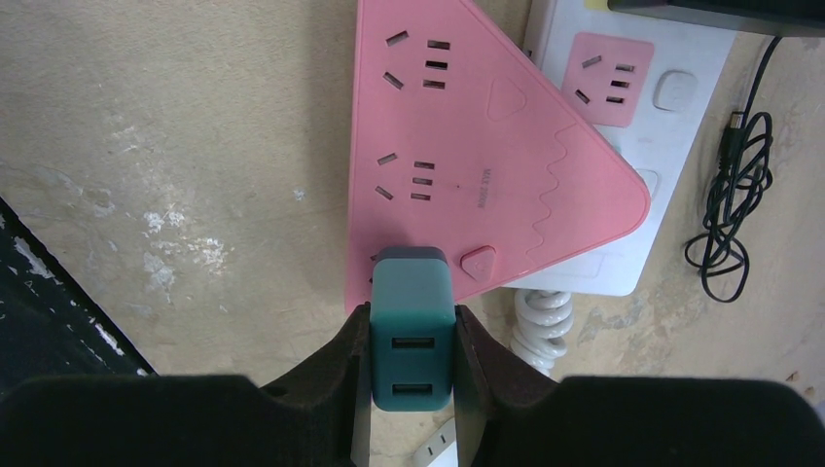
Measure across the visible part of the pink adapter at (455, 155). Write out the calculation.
Physical size ≈ 9.7 cm
Edges: (351, 155), (618, 155)
Size in the image = 618 − 351 = 267 px
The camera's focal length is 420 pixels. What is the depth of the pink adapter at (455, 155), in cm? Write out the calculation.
Distance from the camera = focal length × physical size / size in the image = 420 × 9.7 / 267 = 15.3 cm
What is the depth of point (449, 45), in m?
0.140
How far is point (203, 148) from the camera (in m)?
0.166
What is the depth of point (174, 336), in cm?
19.8
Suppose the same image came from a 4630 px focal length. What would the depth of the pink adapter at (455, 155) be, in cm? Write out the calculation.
Distance from the camera = focal length × physical size / size in the image = 4630 × 9.7 / 267 = 168.2 cm
